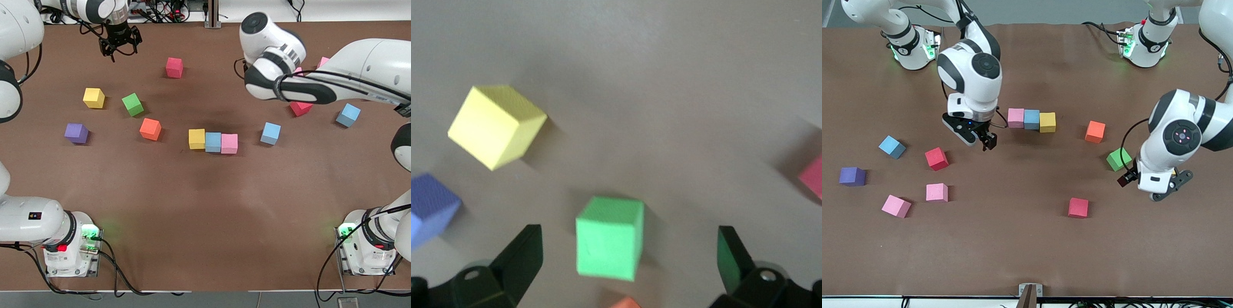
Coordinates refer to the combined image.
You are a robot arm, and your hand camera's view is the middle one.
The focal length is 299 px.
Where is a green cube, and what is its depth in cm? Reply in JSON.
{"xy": [608, 237], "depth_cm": 30.1}
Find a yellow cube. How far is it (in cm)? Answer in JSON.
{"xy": [496, 127], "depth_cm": 29.8}
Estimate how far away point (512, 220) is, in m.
0.383
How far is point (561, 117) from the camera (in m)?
0.350
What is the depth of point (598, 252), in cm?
30.6
